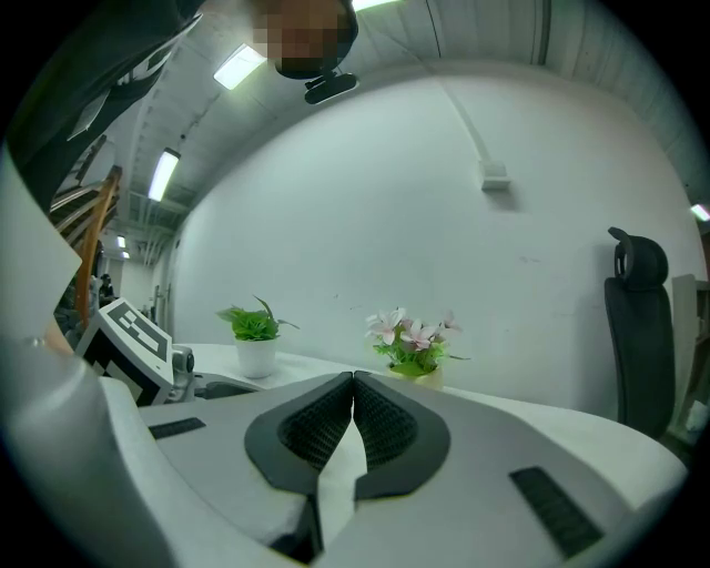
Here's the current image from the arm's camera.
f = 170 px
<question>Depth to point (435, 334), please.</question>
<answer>25.6cm</answer>
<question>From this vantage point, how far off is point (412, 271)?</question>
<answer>44.6cm</answer>
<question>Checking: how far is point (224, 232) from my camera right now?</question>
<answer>101.2cm</answer>
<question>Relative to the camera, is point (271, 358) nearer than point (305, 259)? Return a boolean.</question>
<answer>true</answer>
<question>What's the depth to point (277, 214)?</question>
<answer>74.1cm</answer>
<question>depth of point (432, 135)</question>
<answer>46.2cm</answer>
